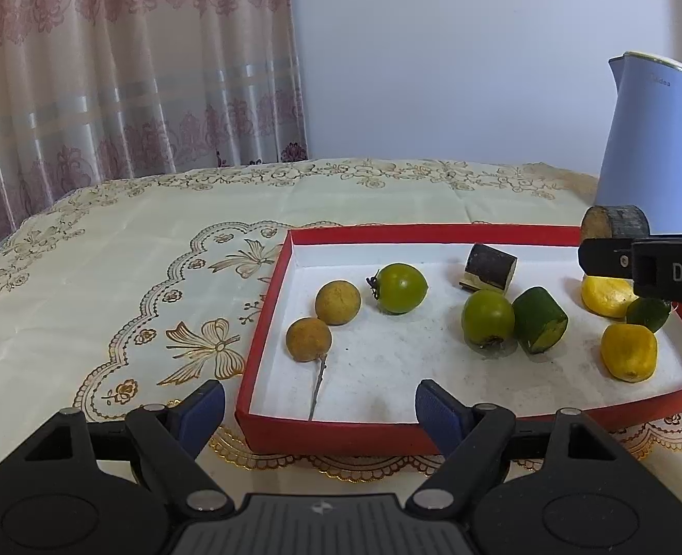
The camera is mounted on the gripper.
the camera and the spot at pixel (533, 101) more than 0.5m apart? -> yes
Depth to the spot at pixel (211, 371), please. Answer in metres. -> around 0.229m
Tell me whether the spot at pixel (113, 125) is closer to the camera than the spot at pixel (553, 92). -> yes
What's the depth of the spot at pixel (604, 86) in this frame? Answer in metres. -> around 0.851m
